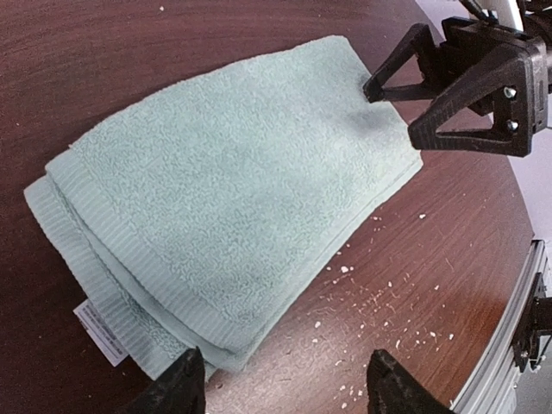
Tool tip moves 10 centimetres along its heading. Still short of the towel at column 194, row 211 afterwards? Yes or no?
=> no
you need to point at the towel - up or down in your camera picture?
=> up
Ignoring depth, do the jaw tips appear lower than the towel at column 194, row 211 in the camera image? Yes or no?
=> yes
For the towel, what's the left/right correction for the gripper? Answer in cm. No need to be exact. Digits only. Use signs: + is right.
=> -4
